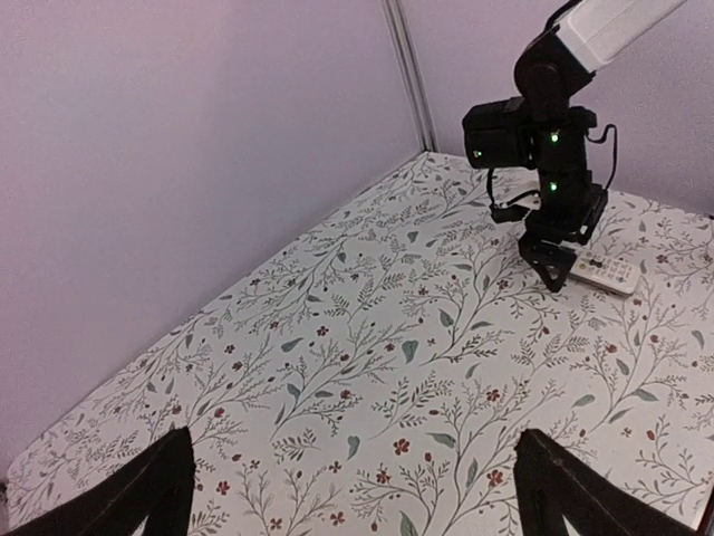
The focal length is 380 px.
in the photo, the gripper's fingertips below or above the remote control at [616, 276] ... below
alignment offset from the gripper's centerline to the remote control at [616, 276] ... right: 31.8 centimetres, then down: 9.5 centimetres
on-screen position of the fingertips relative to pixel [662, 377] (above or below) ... below
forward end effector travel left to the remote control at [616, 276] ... 28.2 centimetres
